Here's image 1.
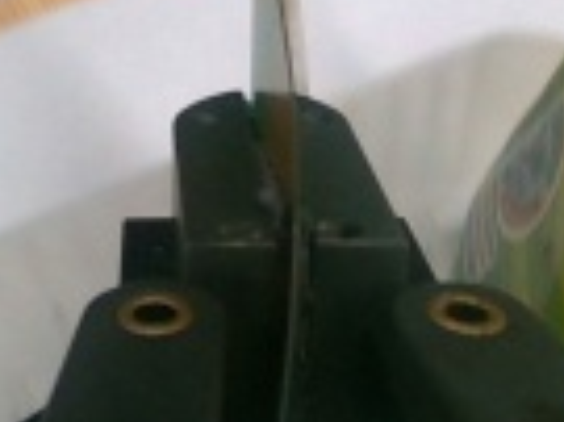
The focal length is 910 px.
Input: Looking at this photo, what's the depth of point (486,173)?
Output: Point (486,173) lies at roughly 30.2 centimeters from the camera.
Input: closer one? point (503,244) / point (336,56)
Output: Comparing how far point (503,244) and point (336,56) are from the camera, the nearer is point (503,244).
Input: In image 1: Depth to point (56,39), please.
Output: Relative to the camera, point (56,39) sits at a depth of 40.6 centimeters.
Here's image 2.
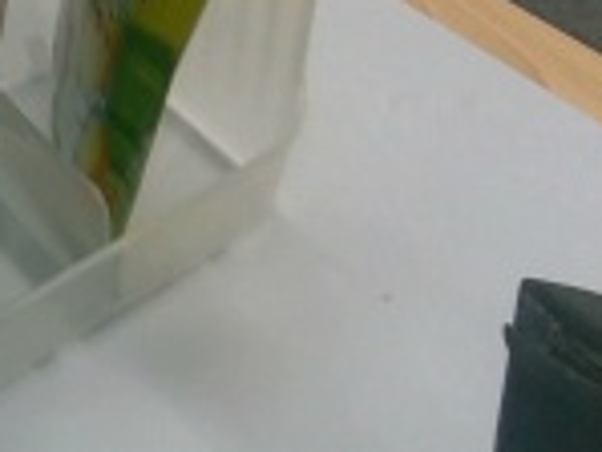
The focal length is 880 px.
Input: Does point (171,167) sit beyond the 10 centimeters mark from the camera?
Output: Yes.
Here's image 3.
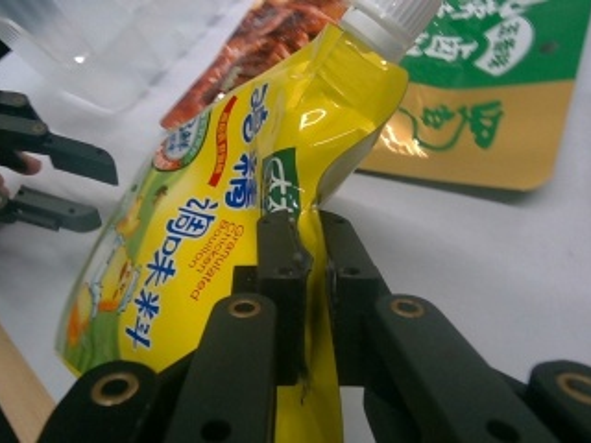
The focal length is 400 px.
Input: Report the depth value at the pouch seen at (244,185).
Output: The camera is separated from the pouch seen at (244,185) by 14.2 centimeters.
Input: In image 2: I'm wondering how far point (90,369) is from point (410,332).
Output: The real-world distance between point (410,332) and point (90,369) is approximately 10.9 centimeters.
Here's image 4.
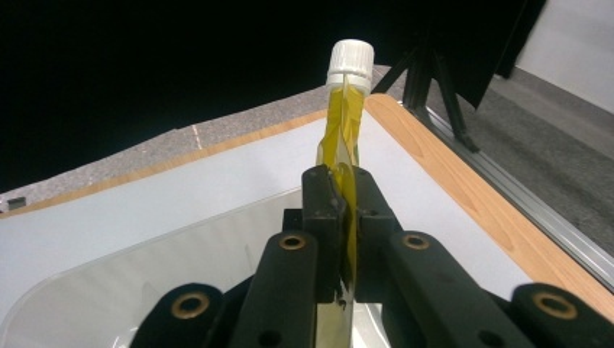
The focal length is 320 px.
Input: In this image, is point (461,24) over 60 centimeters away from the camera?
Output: Yes.
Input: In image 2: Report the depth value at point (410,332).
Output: The photo places point (410,332) at a depth of 31.1 centimeters.
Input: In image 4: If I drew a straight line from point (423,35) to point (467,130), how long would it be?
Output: The direct distance between point (423,35) and point (467,130) works out to 40.9 centimeters.
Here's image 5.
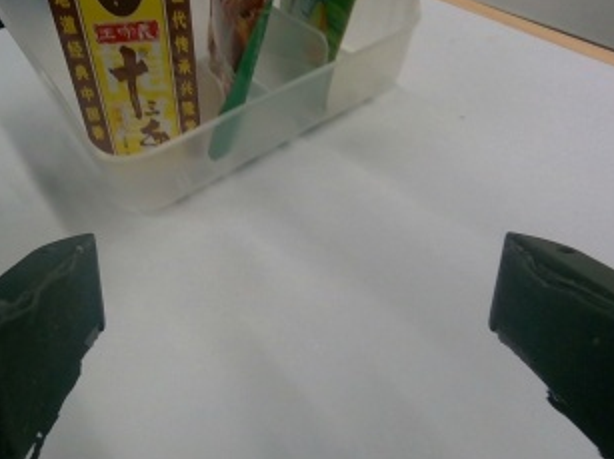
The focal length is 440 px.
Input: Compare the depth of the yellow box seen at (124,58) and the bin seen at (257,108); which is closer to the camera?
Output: Depth-wise, of the yellow box seen at (124,58) and the bin seen at (257,108), the nearer is the yellow box.
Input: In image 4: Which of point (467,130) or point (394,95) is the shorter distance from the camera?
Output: When point (467,130) and point (394,95) are compared by distance to the camera, the closer is point (467,130).
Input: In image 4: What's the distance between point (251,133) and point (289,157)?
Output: A string stretched from point (251,133) to point (289,157) would measure 8.2 centimeters.
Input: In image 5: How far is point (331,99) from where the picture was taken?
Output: The camera depth at point (331,99) is 27.4 centimeters.
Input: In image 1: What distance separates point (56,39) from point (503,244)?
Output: Point (56,39) and point (503,244) are 23.6 centimeters apart.
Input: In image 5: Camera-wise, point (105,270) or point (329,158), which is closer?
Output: Measured from the camera, the closer of point (105,270) and point (329,158) is point (105,270).
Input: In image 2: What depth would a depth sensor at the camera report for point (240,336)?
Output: The depth of point (240,336) is 30.1 centimeters.
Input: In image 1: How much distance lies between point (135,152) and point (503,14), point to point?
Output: distance from point (135,152) to point (503,14) is roughly 17.0 centimeters
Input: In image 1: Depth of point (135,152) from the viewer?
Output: From the lens, point (135,152) is about 37.3 centimeters away.
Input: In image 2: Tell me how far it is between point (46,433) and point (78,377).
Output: From point (46,433) to point (78,377) it is 2.3 centimeters.
